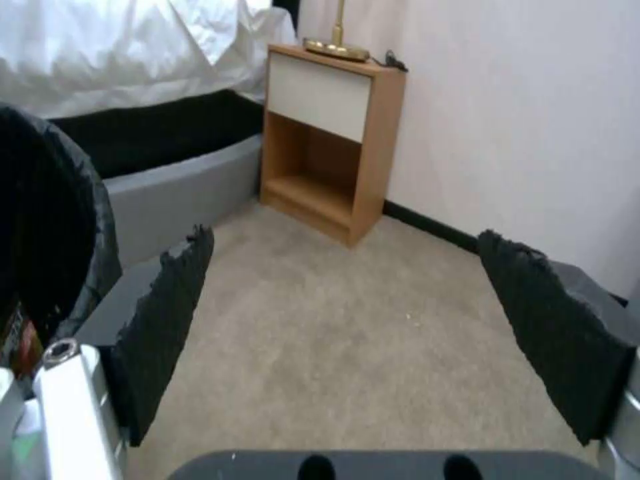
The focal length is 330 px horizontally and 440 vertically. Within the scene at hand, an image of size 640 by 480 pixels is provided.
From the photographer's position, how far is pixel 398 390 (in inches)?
27.34

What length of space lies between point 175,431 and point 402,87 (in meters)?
1.04

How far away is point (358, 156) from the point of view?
1.30m

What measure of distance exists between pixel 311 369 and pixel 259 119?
0.77m

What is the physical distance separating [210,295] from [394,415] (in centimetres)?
49.1

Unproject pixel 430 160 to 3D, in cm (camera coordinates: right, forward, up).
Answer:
(41.1, 122.1, 22.9)

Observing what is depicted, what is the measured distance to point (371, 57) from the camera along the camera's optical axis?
1.17 m

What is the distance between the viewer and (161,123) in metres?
0.86

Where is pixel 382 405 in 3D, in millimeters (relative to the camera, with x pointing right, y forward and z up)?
(124, 660, -252)

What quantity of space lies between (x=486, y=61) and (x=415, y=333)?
28.63 inches

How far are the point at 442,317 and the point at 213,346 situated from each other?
606mm

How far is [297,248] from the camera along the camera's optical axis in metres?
1.05

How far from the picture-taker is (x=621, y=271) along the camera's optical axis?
1.01 metres

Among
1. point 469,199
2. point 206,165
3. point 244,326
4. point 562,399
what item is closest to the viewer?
point 562,399

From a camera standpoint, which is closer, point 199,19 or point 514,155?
point 199,19

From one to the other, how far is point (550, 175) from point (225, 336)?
3.472ft

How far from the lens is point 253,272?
92.4 centimetres

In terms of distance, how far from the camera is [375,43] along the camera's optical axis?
48.48 inches

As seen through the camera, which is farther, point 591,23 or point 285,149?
point 285,149

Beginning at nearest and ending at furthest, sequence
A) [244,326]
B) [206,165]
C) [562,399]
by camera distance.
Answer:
1. [562,399]
2. [244,326]
3. [206,165]

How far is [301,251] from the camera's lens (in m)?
1.04

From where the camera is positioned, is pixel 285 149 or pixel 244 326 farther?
pixel 285 149

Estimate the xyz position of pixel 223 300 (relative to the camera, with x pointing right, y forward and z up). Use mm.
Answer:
(-250, 821, -113)
